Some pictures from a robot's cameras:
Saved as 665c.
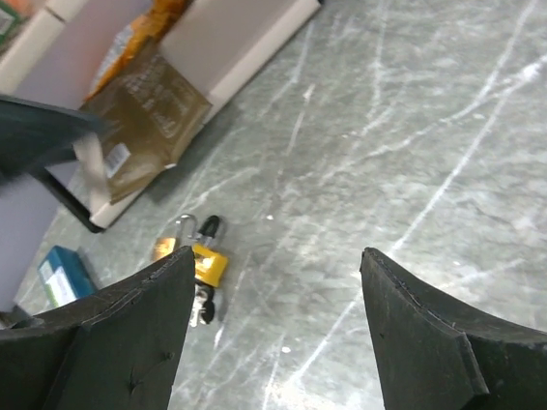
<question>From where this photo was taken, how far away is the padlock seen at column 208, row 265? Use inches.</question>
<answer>16.6 in</answer>
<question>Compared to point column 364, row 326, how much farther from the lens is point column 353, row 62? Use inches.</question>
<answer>4.8 in</answer>
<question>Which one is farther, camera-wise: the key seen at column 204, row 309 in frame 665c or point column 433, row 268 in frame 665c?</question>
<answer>the key seen at column 204, row 309 in frame 665c</answer>
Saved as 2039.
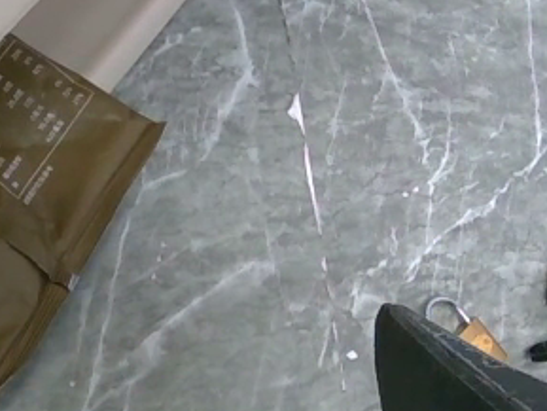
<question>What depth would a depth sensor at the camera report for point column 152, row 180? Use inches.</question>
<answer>17.0 in</answer>
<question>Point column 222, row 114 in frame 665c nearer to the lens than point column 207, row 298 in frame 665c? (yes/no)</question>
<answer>no</answer>
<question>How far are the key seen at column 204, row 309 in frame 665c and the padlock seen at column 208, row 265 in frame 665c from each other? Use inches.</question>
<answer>1.9 in</answer>
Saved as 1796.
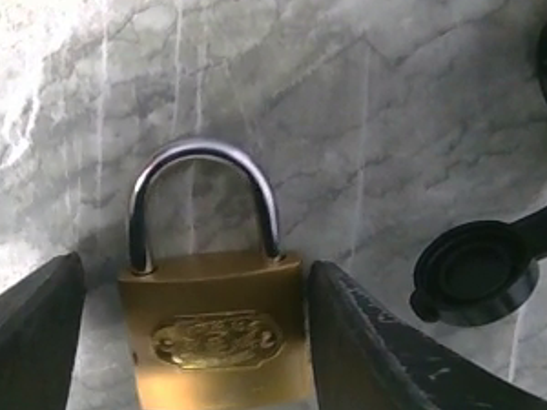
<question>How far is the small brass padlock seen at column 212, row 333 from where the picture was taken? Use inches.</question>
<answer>5.7 in</answer>
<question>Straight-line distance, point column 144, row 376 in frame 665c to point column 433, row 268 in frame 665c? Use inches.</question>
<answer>10.5 in</answer>
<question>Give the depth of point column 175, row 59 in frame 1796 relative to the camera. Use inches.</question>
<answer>5.4 in</answer>
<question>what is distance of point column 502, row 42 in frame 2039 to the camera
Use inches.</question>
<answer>23.8 in</answer>
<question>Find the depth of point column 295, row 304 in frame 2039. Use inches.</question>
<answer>17.3 in</answer>
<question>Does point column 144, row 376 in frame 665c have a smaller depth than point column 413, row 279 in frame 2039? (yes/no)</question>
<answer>yes</answer>
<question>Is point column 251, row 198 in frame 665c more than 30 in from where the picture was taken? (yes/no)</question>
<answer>no</answer>
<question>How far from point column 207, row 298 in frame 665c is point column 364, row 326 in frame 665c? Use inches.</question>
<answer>7.0 in</answer>
